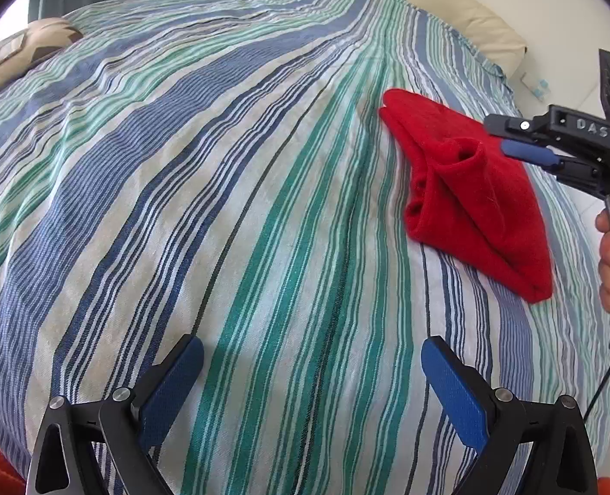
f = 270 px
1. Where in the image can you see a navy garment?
I can't tell, because I don't see any navy garment.
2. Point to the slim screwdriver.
The camera can't see the slim screwdriver from here.
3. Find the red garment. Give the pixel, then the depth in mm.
(473, 191), 167 mm
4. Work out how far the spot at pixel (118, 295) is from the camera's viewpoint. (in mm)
99 mm
